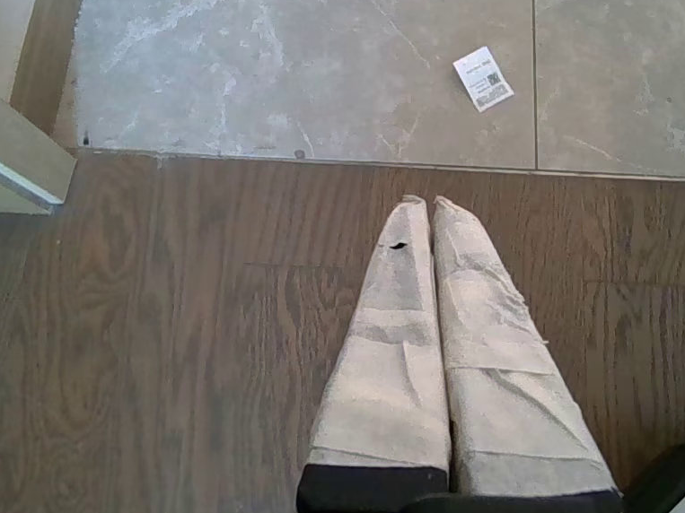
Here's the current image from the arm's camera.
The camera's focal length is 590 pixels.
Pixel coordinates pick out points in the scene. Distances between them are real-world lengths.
Distance (the spot at pixel (674,390), the spot at pixel (301,86)): 56 centimetres
the spot at pixel (46,240) distance from the spot at pixel (110,138): 14 centimetres
the spot at pixel (301,86) z-depth: 74 centimetres
camera-to-spot at pixel (149,346) distance: 66 centimetres
the spot at pixel (674,390) distance to camera: 62 centimetres
